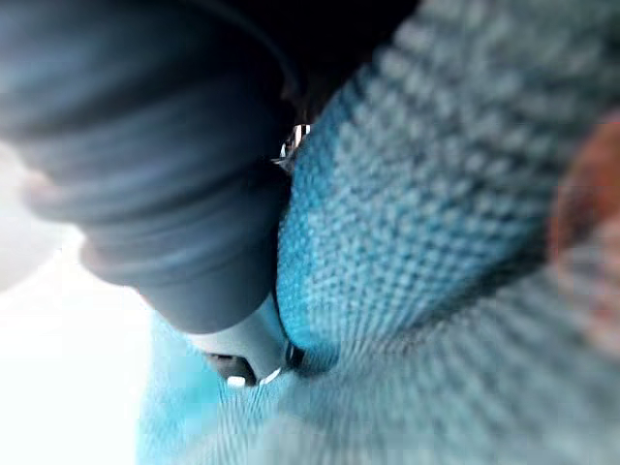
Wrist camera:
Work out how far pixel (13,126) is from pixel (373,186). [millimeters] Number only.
85
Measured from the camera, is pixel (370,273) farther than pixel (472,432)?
yes
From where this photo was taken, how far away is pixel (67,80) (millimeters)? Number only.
64
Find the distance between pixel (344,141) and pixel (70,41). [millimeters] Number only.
59
